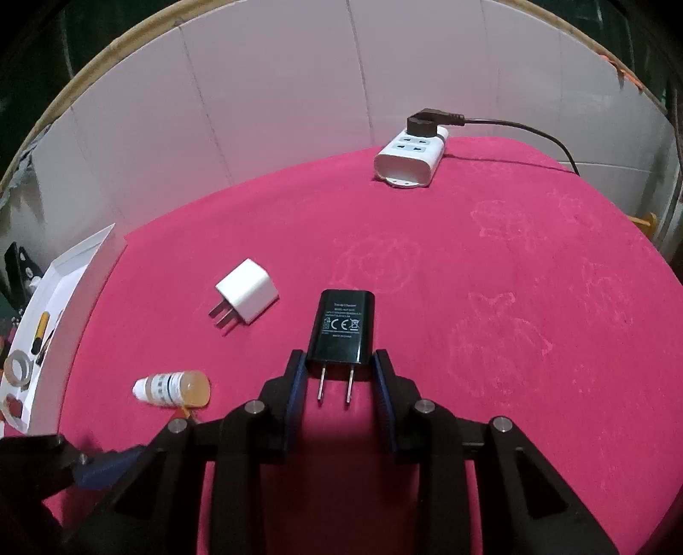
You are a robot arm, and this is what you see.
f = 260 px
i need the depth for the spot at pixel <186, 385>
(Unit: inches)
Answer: Approx. 4.5 in
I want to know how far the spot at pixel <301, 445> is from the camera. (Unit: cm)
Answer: Approx. 10.7 cm
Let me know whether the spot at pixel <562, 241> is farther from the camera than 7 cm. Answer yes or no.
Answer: Yes
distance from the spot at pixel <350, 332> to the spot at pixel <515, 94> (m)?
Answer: Approx. 0.445 m
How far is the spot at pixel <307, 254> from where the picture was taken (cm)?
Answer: Approx. 19.2 cm
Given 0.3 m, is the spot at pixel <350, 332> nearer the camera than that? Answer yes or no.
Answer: Yes
